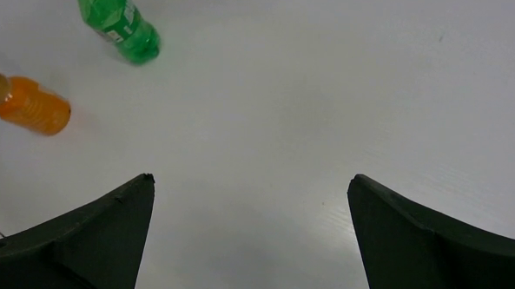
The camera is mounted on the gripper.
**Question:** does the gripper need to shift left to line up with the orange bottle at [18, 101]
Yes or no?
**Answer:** Yes

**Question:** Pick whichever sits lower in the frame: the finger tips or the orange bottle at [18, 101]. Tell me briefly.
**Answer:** The finger tips are lower in the frame.

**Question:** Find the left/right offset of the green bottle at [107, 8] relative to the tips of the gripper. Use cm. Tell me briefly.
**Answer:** Just about 17.4 centimeters to the left.

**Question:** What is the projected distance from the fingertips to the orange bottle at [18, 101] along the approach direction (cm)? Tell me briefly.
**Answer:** 23.7 centimeters more.

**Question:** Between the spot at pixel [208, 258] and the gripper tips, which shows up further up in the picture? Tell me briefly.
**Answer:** In the picture, the gripper tips appear further up.

